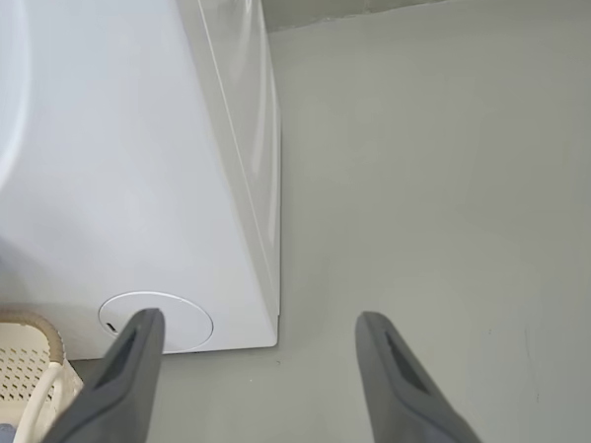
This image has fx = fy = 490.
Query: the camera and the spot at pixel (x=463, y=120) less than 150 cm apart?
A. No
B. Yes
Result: B
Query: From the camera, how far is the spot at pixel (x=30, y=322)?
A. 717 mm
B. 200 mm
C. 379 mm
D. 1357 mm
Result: C
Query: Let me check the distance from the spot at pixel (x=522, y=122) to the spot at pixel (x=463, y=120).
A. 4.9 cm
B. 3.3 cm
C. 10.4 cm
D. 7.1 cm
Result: D
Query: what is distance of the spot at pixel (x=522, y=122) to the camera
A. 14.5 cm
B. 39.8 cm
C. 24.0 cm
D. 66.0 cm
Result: D
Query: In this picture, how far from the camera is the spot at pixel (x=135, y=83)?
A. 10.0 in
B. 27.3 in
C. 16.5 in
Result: A
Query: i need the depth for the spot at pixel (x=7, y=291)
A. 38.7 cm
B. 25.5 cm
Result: A
